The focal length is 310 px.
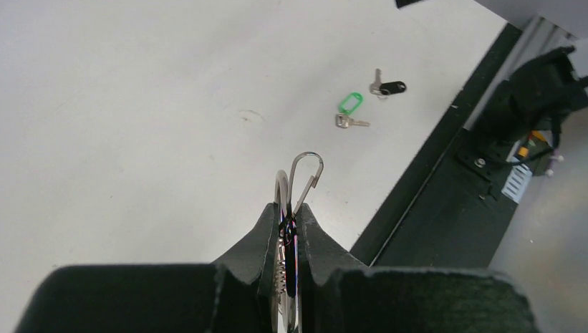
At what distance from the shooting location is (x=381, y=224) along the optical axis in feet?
1.43

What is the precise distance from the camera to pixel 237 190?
1.399 ft

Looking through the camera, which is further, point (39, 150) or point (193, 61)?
point (193, 61)

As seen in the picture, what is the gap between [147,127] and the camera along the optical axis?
44.7 centimetres

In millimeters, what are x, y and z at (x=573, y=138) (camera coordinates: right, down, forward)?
(475, -47, 522)

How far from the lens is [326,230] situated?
0.42 m

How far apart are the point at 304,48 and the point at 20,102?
1.421 feet

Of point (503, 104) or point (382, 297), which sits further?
point (503, 104)

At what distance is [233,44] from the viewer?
0.52m

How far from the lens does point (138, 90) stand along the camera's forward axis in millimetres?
468

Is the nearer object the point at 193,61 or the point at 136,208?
the point at 136,208

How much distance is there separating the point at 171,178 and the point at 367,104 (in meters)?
0.32

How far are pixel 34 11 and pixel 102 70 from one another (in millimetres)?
164

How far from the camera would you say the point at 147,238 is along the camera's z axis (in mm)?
392

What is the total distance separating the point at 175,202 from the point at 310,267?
0.38 meters

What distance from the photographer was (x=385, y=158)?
0.47m

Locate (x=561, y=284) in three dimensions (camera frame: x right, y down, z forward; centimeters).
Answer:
(37.6, 16.6, 42.8)

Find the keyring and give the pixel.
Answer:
(304, 176)
